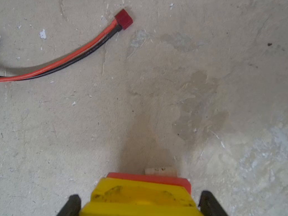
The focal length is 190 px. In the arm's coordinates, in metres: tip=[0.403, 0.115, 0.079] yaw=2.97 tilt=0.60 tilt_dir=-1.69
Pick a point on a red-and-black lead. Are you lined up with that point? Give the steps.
Red-and-black lead: at (57, 65)
Where the gripper would land if it went straight down: (136, 173)
Gap right in the picture ≈ -0.069 m
Gap up in the picture ≈ 0.087 m
Picture right, in the arm's axes = (cos(yaw), sin(yaw)) = (cos(2.97), sin(2.97)) = (-0.985, 0.171)
Picture up, in the arm's axes = (-sin(yaw), cos(yaw)) = (-0.171, -0.985)
Move = gap right * picture right + gap up * picture up = -0.069 * (-0.985, 0.171) + 0.087 * (-0.171, -0.985) = (0.053, -0.097) m
Goal = tip + move = (0.403, 0.115) + (0.053, -0.097) = (0.456, 0.018) m
Distance to move = sqrt(0.053^2 + (-0.097)^2) = 0.111 m
Lined up (within 0.02 m)? 0.111 >= 0.02, so no
